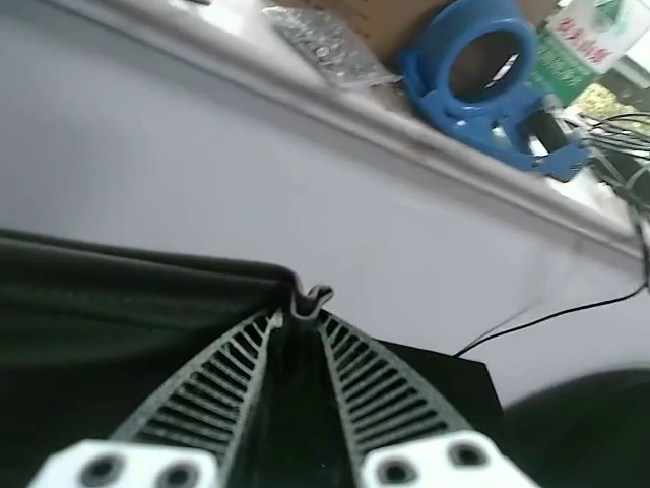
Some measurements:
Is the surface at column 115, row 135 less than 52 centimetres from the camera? yes
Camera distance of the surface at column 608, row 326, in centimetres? 53.6
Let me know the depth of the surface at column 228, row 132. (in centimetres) 30.4
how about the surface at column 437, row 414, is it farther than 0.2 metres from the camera no
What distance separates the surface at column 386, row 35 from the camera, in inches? 12.2
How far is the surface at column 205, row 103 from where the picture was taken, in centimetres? 28.7
